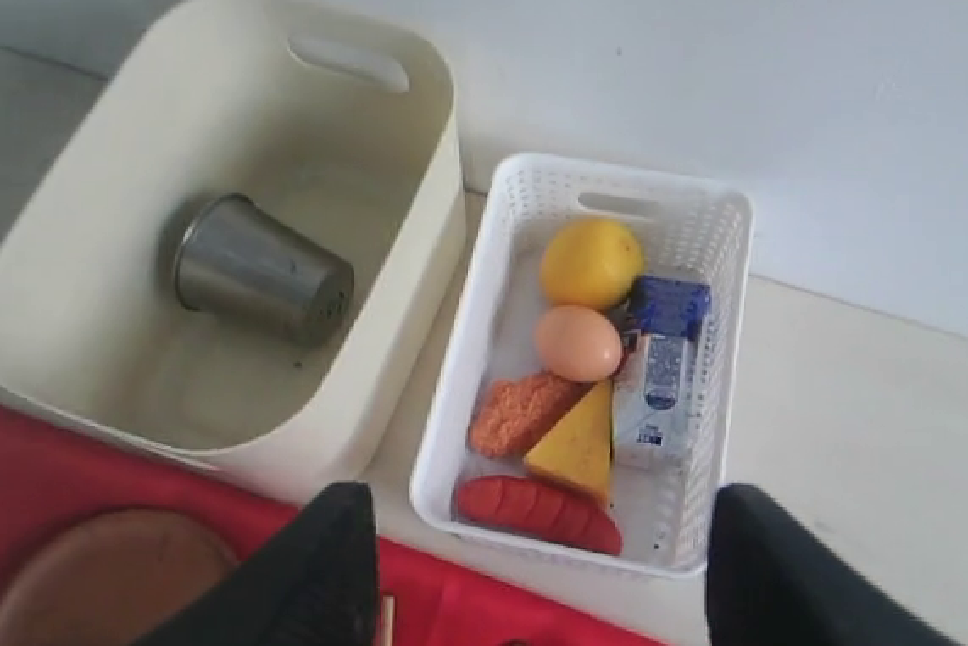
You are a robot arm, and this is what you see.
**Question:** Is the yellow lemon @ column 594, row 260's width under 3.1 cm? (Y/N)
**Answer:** N

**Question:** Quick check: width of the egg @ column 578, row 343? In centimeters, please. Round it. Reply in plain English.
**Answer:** The physical width of the egg @ column 578, row 343 comes out to 5 cm.

